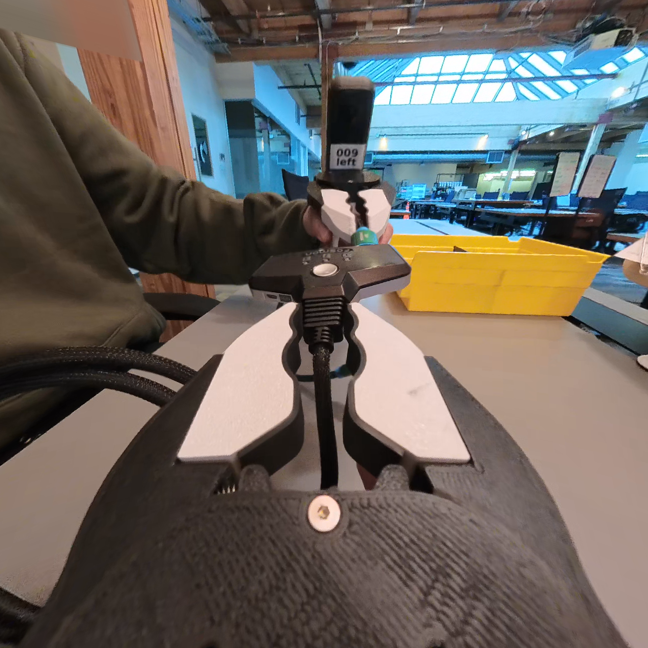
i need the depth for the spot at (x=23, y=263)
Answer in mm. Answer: Roughly 254 mm
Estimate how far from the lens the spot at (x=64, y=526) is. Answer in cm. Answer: Roughly 15.6 cm
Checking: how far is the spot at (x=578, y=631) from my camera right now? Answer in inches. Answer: Roughly 1.5 in
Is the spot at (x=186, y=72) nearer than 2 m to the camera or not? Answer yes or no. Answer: No
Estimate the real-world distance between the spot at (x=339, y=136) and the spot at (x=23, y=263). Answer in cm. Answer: Roughly 33.0 cm
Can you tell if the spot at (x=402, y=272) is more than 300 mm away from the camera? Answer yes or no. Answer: No
